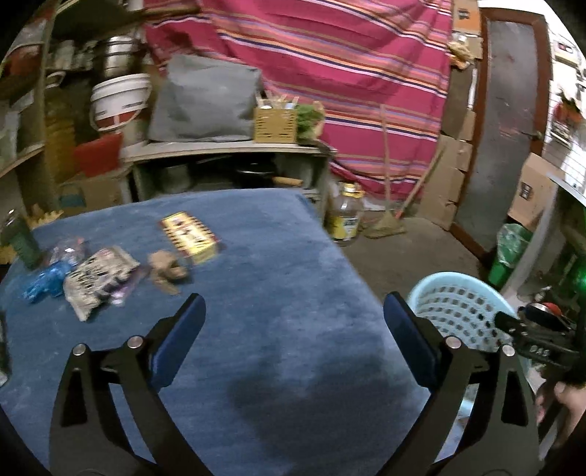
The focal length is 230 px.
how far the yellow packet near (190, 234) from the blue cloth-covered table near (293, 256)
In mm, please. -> It's about 159 millimeters.
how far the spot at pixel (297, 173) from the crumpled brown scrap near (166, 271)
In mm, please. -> It's about 738 millimeters.
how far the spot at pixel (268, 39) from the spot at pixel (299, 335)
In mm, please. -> It's about 1182 millimeters.
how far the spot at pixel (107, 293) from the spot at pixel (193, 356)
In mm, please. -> It's about 144 millimeters.
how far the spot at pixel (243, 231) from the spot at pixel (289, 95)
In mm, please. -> It's about 932 millimeters.
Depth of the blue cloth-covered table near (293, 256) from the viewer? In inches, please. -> I'd estimate 12.7 inches.
